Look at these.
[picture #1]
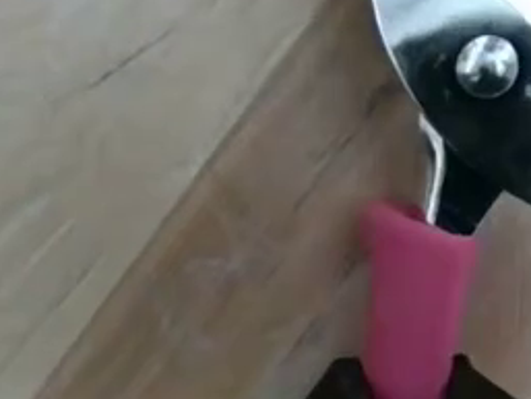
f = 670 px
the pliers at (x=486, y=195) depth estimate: 4 inches
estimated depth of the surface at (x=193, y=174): 4 inches
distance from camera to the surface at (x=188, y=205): 4 inches
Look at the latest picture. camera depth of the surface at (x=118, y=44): 3 inches
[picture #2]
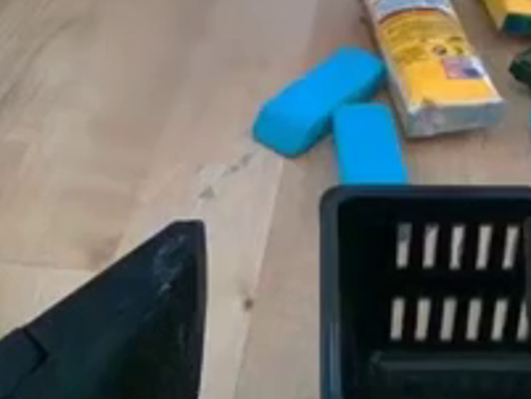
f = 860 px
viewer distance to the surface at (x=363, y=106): 13 inches
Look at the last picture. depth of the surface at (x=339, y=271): 8 inches
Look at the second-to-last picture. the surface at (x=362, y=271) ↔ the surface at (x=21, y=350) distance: 2 inches
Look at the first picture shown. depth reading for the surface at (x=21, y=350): 4 inches
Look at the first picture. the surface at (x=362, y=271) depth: 4 inches
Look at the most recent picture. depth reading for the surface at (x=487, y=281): 9 inches
